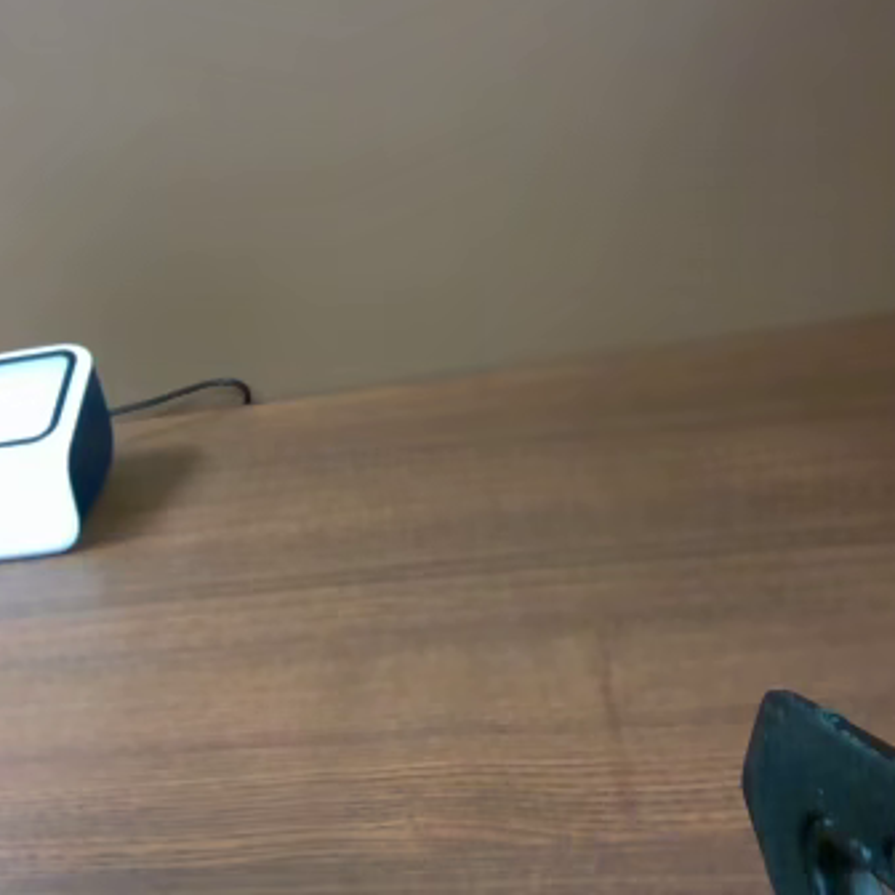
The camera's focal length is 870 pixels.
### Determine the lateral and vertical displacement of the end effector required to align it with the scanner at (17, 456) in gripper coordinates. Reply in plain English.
You'd move 18.0 cm left and 15.5 cm down.

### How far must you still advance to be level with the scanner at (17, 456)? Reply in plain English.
36.1 cm along the approach axis.

